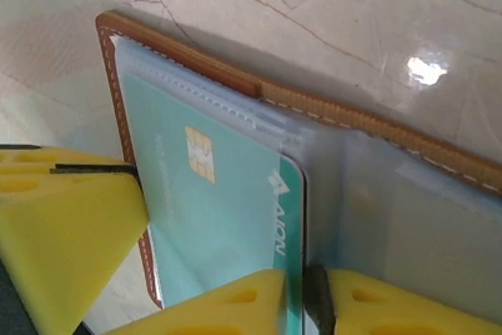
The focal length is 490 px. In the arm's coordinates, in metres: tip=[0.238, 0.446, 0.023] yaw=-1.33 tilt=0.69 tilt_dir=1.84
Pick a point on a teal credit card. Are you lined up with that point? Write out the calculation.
Teal credit card: at (222, 194)
Going straight down, the gripper lands at: (304, 294)
Gap right in the picture: about -0.020 m
Gap up in the picture: about 0.015 m
Picture right, in the arm's axes = (cos(yaw), sin(yaw)) = (cos(-1.33), sin(-1.33)) = (0.238, -0.971)
Picture up, in the arm's axes = (-sin(yaw), cos(yaw)) = (0.971, 0.238)
Move = gap right * picture right + gap up * picture up = -0.020 * (0.238, -0.971) + 0.015 * (0.971, 0.238) = (0.010, 0.023) m
New position = tip + move = (0.238, 0.446) + (0.010, 0.023) = (0.248, 0.469) m
Length of the move = sqrt(0.010^2 + 0.023^2) = 0.025 m
Lined up (within 0.02 m)? 0.025 >= 0.02, so no
